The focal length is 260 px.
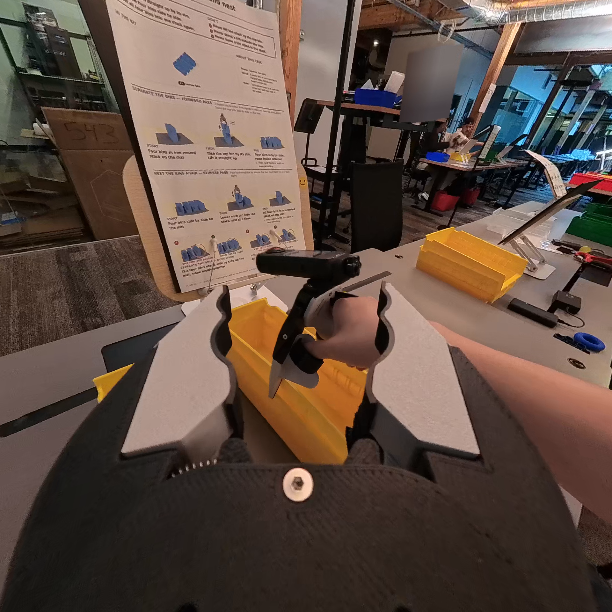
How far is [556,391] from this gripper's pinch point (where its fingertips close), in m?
0.203

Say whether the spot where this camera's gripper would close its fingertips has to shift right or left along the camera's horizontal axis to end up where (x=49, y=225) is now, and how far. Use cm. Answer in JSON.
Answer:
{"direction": "left", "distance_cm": 216.5}

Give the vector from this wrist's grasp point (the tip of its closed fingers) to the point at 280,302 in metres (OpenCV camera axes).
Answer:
(-0.066, 0.006, 0.527)

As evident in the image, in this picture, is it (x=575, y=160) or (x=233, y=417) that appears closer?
(x=233, y=417)

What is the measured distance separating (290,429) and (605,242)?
230.9cm

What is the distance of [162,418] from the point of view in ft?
0.218

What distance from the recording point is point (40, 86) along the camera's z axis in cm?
421.0

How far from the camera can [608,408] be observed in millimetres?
178

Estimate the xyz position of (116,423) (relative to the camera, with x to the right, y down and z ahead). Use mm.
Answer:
(-48, 30, 65)

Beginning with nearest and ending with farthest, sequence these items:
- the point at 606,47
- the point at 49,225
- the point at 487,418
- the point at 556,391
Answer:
the point at 487,418 < the point at 556,391 < the point at 49,225 < the point at 606,47

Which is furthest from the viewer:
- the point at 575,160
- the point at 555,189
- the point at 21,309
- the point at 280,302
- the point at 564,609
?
the point at 575,160

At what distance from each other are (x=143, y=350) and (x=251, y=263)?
10.78 inches

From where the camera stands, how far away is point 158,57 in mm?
356

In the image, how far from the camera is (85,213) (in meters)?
2.146

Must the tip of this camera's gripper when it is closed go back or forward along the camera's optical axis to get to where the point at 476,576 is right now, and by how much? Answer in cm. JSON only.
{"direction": "back", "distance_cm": 11.3}

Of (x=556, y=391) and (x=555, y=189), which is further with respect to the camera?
(x=555, y=189)

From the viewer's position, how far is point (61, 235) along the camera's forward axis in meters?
2.159

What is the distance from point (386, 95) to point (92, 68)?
551.7cm

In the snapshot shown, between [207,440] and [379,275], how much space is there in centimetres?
86.7

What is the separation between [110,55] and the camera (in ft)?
1.051

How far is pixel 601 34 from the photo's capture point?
3.982 meters

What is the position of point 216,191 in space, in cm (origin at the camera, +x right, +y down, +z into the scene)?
(-15.5, -19.7, 44.2)

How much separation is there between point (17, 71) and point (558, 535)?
7.167m

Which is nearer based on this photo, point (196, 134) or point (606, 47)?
point (196, 134)

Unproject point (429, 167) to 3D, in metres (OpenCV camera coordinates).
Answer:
(2.046, -2.299, 4.252)

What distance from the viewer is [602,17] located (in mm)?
3901

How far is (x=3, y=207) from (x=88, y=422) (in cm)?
356.3
